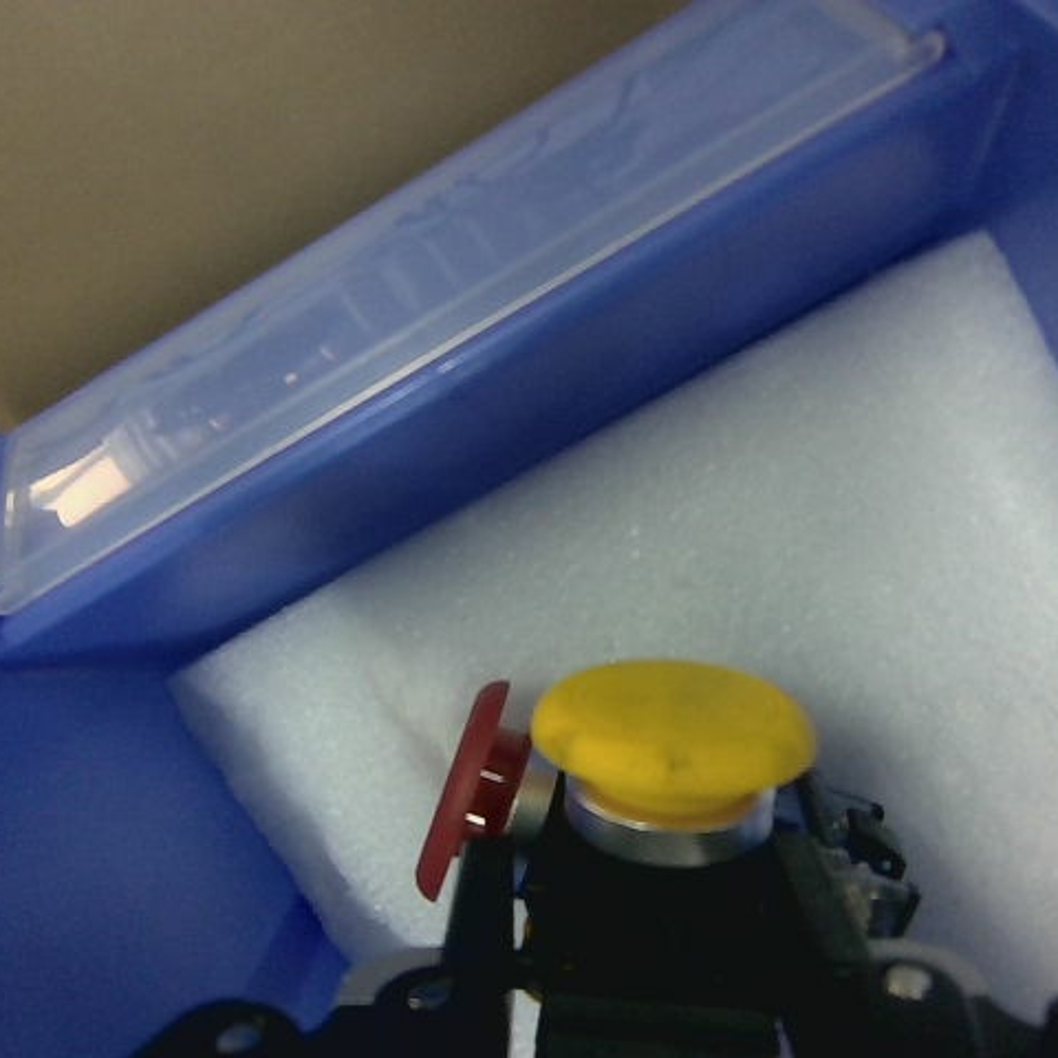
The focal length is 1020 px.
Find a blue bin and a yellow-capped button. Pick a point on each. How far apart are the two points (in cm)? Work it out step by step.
Blue bin: pixel (69, 882), depth ≈ 15.4 cm
Yellow-capped button: pixel (671, 743), depth ≈ 14.5 cm
Difference across the image ≈ 9.3 cm
Depth difference = 15.4 - 14.5 = 0.9 cm
Total distance = sqrt(difference across the image^2 + depth difference^2) = sqrt(9.3^2 + 0.9^2) = 9.3 cm
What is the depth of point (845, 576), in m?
0.185
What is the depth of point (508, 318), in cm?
14.3
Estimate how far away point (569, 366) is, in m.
0.157
